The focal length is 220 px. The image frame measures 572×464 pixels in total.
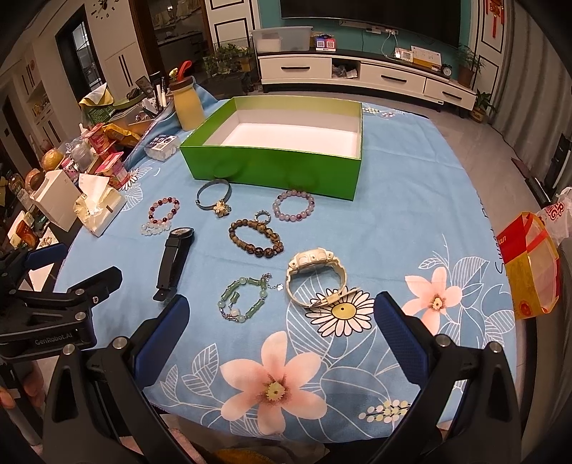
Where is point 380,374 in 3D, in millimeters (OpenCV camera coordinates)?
(98, 144, 171)

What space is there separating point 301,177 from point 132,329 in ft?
1.01

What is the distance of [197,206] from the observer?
0.32 metres

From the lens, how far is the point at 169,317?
8.7 cm

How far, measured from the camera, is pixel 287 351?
19.8 cm

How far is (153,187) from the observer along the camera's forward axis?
364 millimetres

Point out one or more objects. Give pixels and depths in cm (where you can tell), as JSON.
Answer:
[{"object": "black watch", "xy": [175, 260], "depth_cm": 24.5}, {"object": "brown bead bracelet", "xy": [250, 246]}, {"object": "empty green box", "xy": [271, 167], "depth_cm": 29.5}, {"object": "cream watch", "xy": [315, 260], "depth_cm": 21.3}, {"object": "purple bead bracelet", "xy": [279, 211]}, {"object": "green jade bracelet", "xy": [228, 289]}]

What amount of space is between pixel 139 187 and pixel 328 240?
1.218 feet

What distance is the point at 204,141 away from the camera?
14.31 inches

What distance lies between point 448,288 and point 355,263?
13.3 centimetres

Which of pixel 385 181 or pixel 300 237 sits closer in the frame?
pixel 300 237

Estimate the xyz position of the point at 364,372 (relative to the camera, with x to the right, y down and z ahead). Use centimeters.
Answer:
(8.1, 13.9, 17.6)

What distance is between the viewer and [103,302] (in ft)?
0.77

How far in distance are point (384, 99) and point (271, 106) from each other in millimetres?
1734

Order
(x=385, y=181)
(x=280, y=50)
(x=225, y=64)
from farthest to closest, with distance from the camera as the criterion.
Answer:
(x=225, y=64) > (x=280, y=50) > (x=385, y=181)

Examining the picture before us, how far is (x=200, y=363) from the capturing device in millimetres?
193

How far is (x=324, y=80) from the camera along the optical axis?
59.02 inches

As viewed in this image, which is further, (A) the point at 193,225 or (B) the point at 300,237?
(A) the point at 193,225
